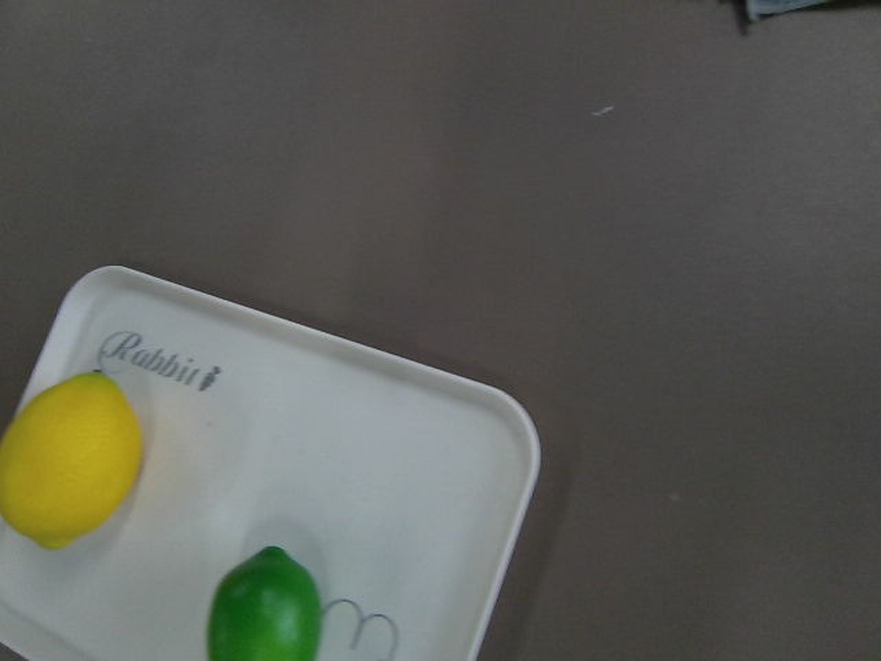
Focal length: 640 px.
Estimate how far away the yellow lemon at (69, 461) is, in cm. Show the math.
True size ~ 6.9 cm
Opposite edges: (21, 413), (116, 508)
Apparent size = sqrt((116 - 21)**2 + (508 - 413)**2) = 134 px
Depth = focal length * true size / apparent size = 640 * 6.9 / 134 = 33.0 cm
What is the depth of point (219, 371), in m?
0.366
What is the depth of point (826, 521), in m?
0.273
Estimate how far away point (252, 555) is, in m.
0.339
